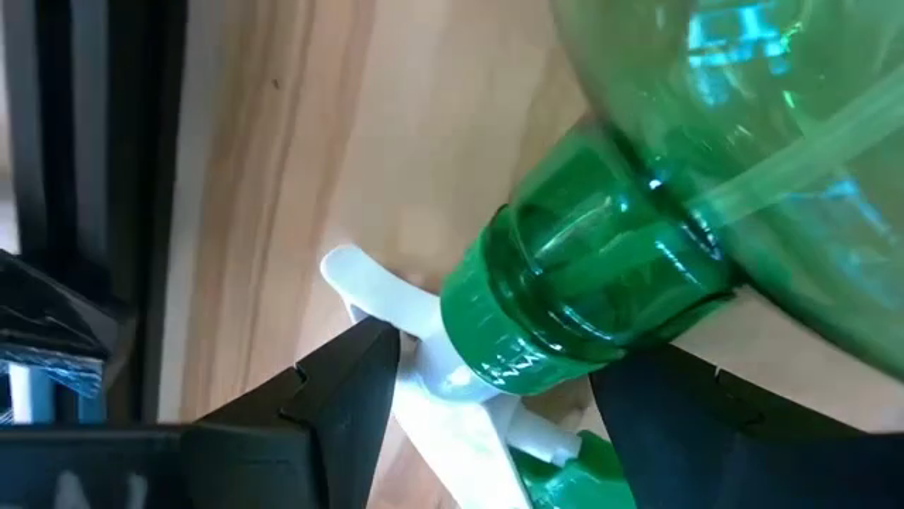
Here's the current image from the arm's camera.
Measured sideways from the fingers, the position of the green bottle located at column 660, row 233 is 2 cm right.
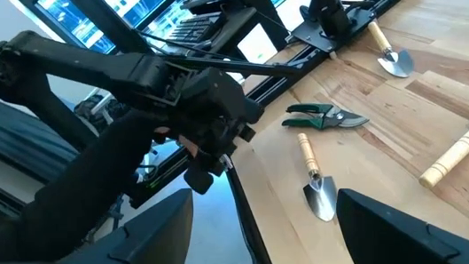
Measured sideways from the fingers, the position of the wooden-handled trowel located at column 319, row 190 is 10 cm right.
